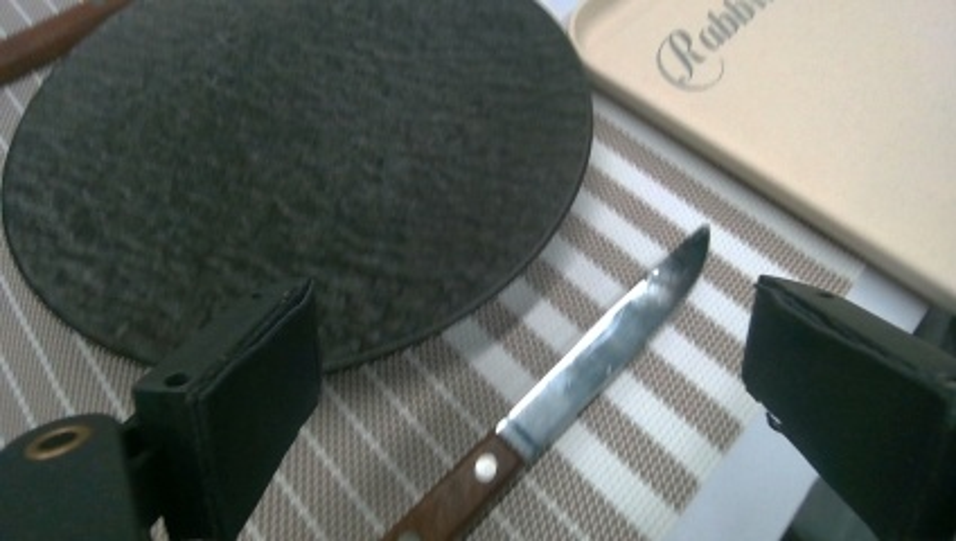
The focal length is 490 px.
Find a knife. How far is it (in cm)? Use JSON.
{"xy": [587, 373], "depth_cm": 15.4}
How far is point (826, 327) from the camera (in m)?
0.07
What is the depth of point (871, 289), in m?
0.17
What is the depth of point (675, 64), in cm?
21.7
